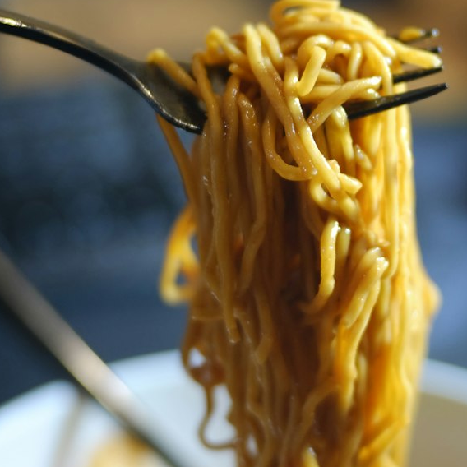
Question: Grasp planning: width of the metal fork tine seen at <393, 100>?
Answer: About 0.3 centimeters.

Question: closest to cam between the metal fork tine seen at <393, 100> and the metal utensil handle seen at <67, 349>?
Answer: The metal fork tine.

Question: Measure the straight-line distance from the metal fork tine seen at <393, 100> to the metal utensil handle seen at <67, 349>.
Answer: About 14.9 centimeters.

